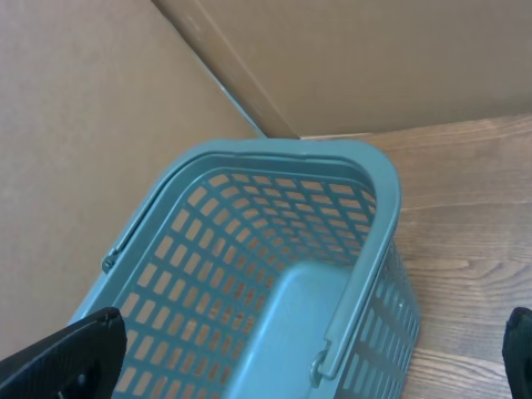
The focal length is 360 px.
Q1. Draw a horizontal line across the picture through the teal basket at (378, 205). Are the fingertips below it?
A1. yes

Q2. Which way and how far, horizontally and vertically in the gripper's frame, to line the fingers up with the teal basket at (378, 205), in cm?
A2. right 5.1cm; down 4.3cm

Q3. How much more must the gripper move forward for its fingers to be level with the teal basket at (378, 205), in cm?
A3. 15.5cm

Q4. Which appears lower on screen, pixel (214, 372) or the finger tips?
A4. pixel (214, 372)

